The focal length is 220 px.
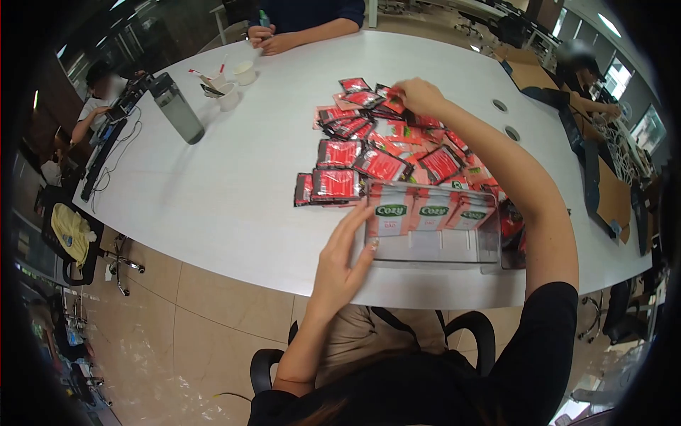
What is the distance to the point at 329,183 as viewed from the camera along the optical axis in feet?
1.185

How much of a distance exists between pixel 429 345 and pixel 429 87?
21.29 inches

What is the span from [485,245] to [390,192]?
207mm

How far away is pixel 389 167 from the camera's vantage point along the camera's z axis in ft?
1.203

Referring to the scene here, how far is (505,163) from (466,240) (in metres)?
0.164

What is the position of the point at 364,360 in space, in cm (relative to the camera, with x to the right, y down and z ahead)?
(4.1, 31.2, 37.7)

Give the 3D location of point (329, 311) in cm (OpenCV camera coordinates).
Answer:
(-2.1, 13.3, 26.9)

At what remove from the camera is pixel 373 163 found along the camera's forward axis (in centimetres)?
37.0

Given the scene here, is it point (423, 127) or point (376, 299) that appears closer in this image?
point (376, 299)

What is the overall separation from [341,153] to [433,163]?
171mm

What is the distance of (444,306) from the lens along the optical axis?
294 millimetres

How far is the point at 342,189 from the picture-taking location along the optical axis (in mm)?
359

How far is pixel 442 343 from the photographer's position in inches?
17.33

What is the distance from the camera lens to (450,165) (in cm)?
37.2

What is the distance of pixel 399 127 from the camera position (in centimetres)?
42.3

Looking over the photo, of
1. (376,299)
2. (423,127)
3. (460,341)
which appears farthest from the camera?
(460,341)

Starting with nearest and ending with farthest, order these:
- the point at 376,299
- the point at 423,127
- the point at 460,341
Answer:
the point at 376,299 → the point at 423,127 → the point at 460,341

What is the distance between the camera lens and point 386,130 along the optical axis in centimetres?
43.1

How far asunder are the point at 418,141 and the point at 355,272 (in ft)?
0.970

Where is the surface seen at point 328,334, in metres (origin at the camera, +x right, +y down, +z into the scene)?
(-0.034, 0.260, 0.407)

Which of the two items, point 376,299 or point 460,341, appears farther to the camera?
point 460,341

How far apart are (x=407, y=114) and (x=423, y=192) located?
0.237 metres
